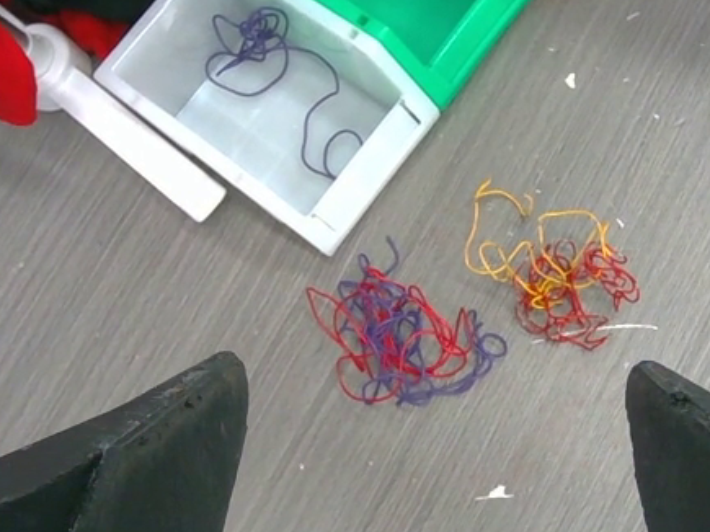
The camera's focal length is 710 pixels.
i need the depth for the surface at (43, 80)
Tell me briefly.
Roughly 21.4 inches from the viewpoint.
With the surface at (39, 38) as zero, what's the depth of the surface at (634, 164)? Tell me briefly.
My estimate is -3.5 inches.
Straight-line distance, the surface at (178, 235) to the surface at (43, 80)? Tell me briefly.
approx 6.0 inches
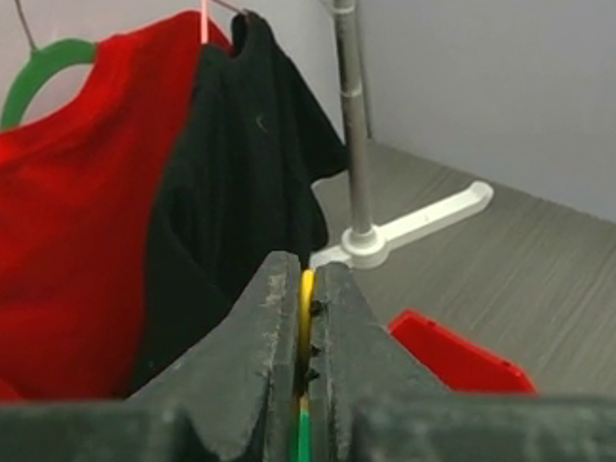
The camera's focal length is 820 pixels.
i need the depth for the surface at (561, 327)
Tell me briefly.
Roughly 36.1 inches from the viewpoint.
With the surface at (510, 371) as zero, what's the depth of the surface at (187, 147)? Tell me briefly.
My estimate is -9.4 inches.
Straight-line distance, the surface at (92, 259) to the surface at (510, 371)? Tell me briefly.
approx 15.8 inches
